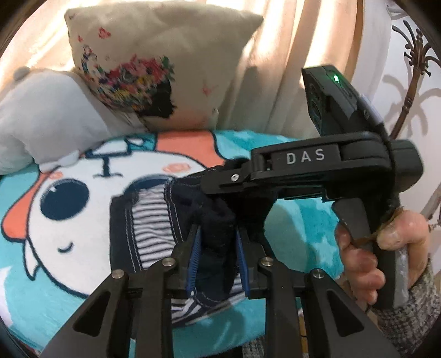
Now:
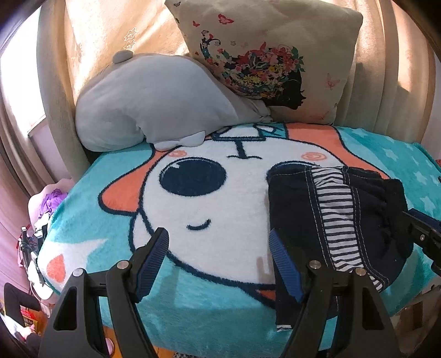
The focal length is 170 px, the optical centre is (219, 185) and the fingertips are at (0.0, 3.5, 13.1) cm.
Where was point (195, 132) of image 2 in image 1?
[71, 151]
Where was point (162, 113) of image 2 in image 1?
[42, 136]
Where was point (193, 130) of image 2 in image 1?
[68, 150]
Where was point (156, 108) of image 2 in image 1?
[37, 131]
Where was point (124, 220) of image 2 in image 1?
[19, 247]
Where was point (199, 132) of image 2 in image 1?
[74, 151]
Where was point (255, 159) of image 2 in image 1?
[117, 177]
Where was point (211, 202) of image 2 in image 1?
[75, 224]
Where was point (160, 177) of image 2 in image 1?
[40, 202]
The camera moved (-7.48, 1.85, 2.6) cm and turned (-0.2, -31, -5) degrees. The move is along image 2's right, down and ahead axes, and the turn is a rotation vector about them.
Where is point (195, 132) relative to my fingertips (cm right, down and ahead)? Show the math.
In image 1: (71, 151)
Lens distortion: too large to triangulate
Estimated depth ≈ 31.3 cm
Right of the camera ≈ -4.5 cm
Down from the camera ≈ -10.1 cm
Offset = (right, down, depth) − fingertips = (-4.5, -10.1, 31.3) − (0.0, 3.5, 13.1) = (-4.5, -13.6, 18.2) cm
If I closed now, would that point be between the fingertips? no
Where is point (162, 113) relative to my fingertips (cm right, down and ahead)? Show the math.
In image 1: (42, 136)
Lens distortion: too large to triangulate
Estimated depth ≈ 27.3 cm
Right of the camera ≈ -10.1 cm
Down from the camera ≈ -12.7 cm
Offset = (right, down, depth) − fingertips = (-10.1, -12.7, 27.3) − (0.0, 3.5, 13.1) = (-10.1, -16.2, 14.2) cm
If I closed now, would that point be between the fingertips? no
